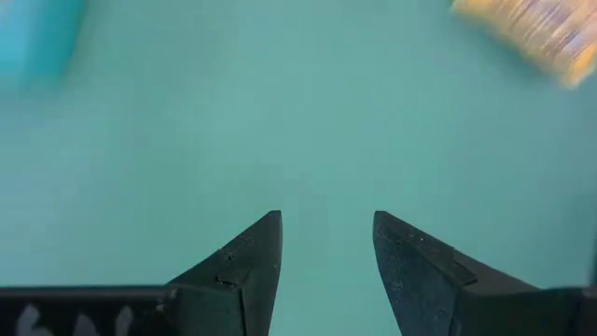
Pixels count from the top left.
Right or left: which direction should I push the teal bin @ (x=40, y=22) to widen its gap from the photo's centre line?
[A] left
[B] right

[A]

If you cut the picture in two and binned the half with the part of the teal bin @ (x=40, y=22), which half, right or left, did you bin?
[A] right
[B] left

[B]

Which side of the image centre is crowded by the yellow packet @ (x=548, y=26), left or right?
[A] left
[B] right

[B]

